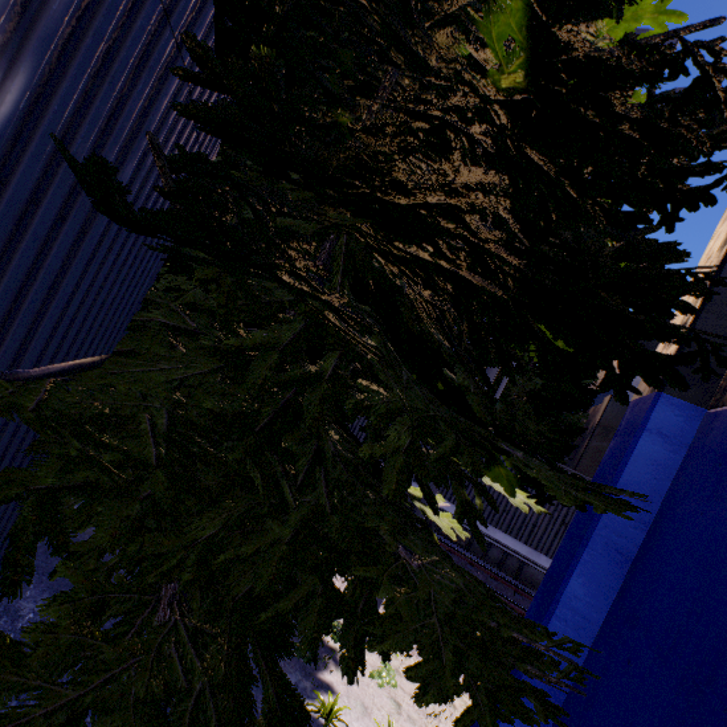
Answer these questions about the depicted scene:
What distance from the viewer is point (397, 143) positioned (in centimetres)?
187

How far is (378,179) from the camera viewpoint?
211 cm

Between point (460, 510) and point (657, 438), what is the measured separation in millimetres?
2501

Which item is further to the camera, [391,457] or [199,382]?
[199,382]

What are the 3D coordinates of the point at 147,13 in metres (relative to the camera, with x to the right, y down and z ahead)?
(-0.86, -1.38, 1.69)

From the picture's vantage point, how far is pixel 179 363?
3.62 metres

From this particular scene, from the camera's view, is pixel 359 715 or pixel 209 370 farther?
pixel 359 715

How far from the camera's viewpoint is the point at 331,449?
3952 millimetres

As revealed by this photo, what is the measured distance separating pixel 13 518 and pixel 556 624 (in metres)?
5.46

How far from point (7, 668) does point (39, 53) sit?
7.14 ft

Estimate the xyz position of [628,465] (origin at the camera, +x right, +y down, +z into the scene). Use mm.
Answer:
(3038, 1193, 5018)

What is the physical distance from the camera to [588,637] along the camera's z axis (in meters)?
4.75

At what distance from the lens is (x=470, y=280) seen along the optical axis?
2.49 m

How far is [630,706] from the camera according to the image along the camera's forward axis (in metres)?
3.52

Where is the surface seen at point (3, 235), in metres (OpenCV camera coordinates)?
(-1.30, -0.46, 1.48)

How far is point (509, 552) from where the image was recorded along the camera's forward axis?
1142 centimetres

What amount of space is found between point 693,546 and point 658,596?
57cm

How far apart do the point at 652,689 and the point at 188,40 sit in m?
5.09

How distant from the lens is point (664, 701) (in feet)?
10.4

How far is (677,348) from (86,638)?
613 cm

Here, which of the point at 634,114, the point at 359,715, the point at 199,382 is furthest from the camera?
the point at 359,715

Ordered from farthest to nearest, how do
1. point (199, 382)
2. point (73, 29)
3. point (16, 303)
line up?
point (199, 382), point (16, 303), point (73, 29)

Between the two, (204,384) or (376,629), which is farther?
(204,384)
